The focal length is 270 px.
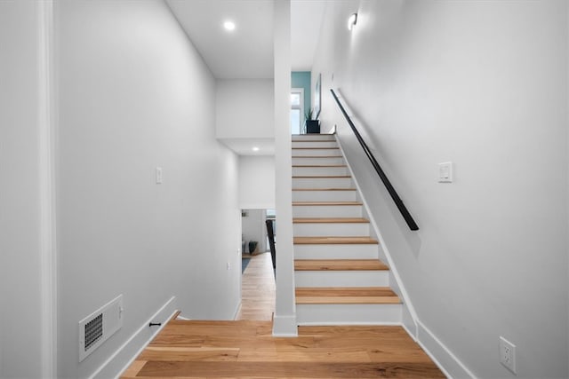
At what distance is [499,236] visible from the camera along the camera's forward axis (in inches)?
43.3

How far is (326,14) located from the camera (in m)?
5.07

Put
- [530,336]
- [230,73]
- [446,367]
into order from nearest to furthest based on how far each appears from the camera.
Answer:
[530,336], [446,367], [230,73]

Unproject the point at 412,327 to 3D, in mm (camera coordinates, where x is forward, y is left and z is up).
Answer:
(1772, -827, -894)

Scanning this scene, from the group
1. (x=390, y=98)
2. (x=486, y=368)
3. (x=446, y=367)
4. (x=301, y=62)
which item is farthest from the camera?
(x=301, y=62)

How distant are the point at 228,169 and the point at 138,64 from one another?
2773mm

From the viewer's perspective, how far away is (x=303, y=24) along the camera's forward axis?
219 inches

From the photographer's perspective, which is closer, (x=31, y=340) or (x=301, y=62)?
(x=31, y=340)

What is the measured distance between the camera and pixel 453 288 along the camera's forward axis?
4.56 ft

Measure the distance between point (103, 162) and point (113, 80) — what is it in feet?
1.50

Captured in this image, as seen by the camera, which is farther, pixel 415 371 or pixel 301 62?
pixel 301 62

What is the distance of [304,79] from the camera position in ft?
24.5

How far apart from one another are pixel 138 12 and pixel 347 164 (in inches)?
108

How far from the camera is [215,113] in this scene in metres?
3.59

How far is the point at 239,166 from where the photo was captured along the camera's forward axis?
209 inches

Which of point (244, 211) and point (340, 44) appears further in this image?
point (244, 211)

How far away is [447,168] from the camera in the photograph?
1.39 m

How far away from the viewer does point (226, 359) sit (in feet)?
5.05

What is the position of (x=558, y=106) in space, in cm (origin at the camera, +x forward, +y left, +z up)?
(86, -87, 26)

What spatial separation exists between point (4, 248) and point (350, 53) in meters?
3.59

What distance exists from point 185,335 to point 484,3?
240 centimetres

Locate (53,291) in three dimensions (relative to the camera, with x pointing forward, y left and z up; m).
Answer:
(1.05, 0.89, -0.39)

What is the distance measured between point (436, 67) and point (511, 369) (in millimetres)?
1429
